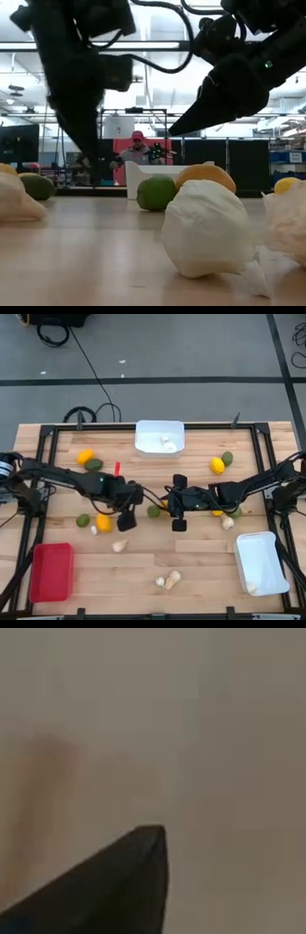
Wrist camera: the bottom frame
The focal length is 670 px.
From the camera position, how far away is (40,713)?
0.577 ft

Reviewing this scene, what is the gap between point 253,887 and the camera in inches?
6.83

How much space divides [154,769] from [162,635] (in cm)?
3.4

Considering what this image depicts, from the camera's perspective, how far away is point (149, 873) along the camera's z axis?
0.094m

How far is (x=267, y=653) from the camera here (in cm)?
16.7

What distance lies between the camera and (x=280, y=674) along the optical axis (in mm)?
167

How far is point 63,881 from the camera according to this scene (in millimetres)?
87

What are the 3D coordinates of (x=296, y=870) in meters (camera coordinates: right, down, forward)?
(0.038, 0.023, 0.172)

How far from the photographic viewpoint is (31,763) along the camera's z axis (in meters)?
0.177

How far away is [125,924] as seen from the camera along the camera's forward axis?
0.085m

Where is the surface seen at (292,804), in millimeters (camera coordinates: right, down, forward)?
(36, 6, 170)

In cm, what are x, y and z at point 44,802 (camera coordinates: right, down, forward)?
(-2.6, 0.5, 17.8)

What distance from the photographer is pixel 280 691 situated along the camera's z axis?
0.550ft
